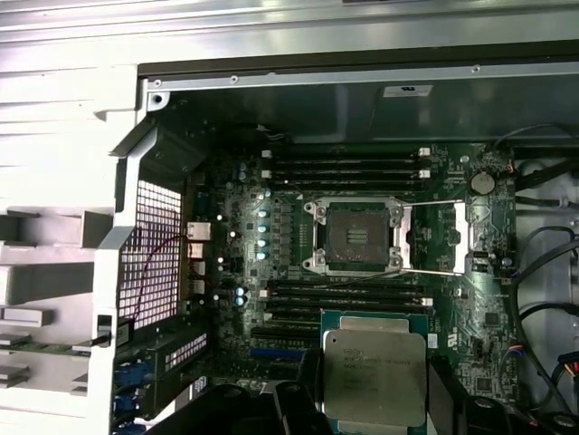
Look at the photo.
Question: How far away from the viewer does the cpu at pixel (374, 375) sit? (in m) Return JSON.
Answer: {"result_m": 0.137}

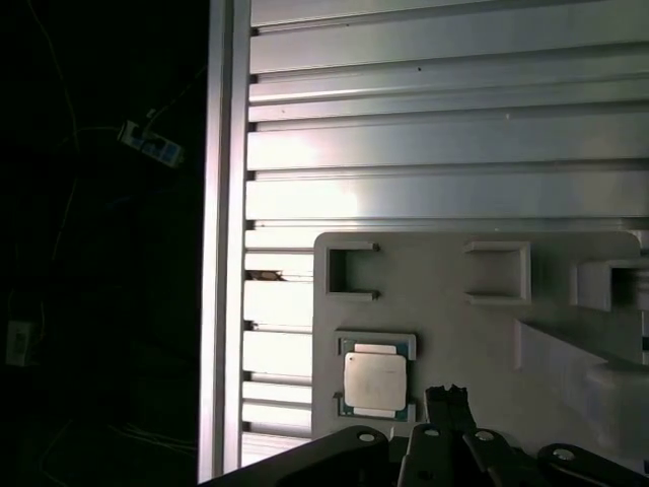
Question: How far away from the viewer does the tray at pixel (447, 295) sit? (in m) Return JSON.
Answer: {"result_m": 0.271}

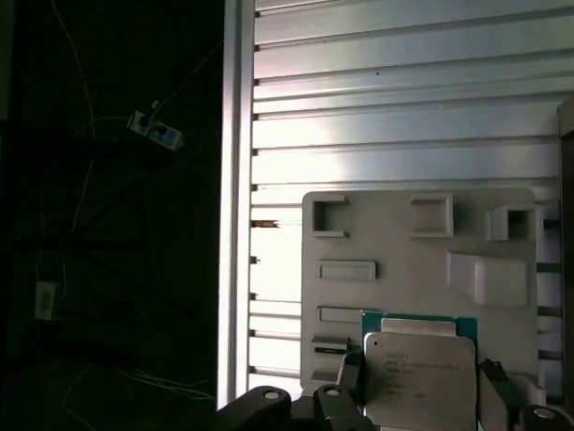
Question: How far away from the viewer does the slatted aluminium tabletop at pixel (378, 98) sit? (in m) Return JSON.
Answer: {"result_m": 0.376}

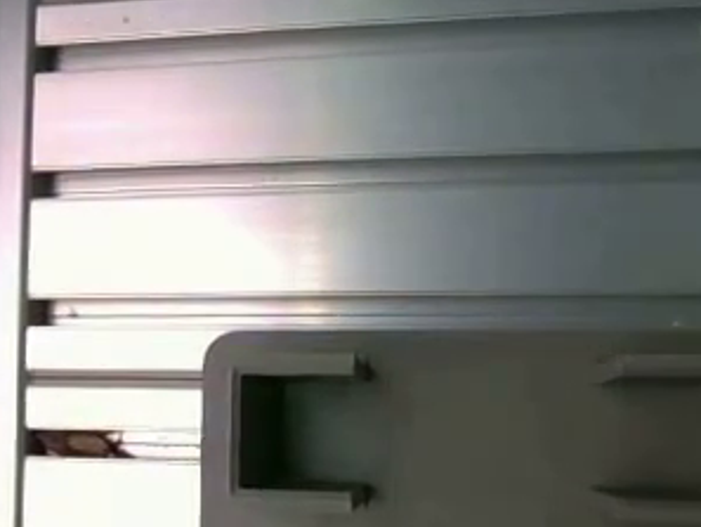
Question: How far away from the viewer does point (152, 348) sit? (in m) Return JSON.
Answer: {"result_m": 0.266}

